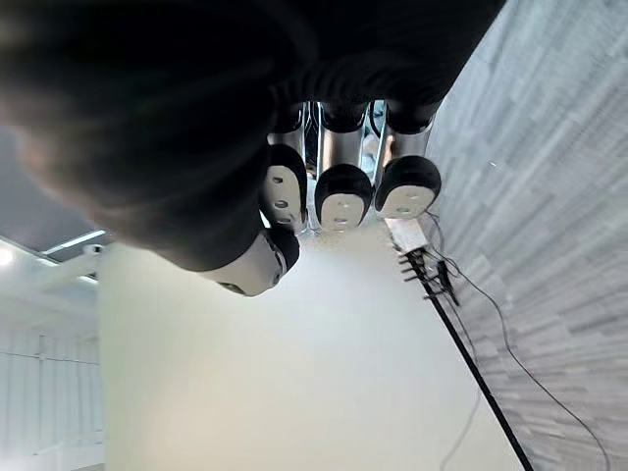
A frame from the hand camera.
is the camera less than 0.3 feet away from point (268,189)
Reply YES or NO. -> NO
Who's farther from the camera here, point (601,441) or the plain white wall at pixel (295,393)? -> The plain white wall at pixel (295,393)
Which one is farther, camera-wise: point (605,329) or point (144,327)? -> Point (144,327)
Give the depth of point (190,337) relative to the camera. -> About 6.3 feet
Find the distance between the plain white wall at pixel (295,393) and point (190,337). -> About 2.5 feet
How far is point (462,419) from where the picture was taken? -> About 5.5 feet
From where this photo was taken, how far away is point (438,37)? -> About 0.2 feet
